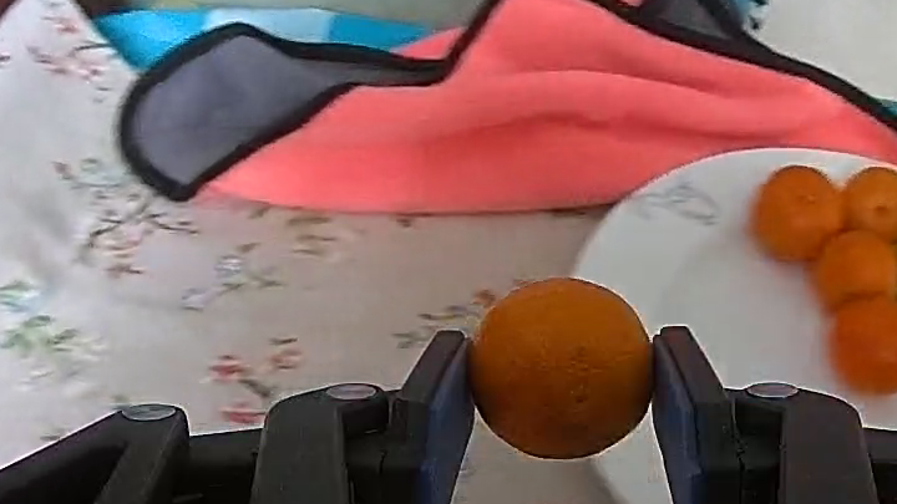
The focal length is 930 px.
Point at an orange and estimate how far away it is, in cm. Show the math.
Location: (563, 365)
Edge pixels: (560, 278), (560, 459)
Size in pixels = 459 - 278 = 181 px
Physical size ≈ 2.8 cm
Distance from the camera = focal length · physical size / size in pixels = 930 · 2.8 / 181 = 14.4 cm
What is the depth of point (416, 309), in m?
0.29
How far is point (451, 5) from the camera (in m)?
0.43
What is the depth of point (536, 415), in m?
0.13
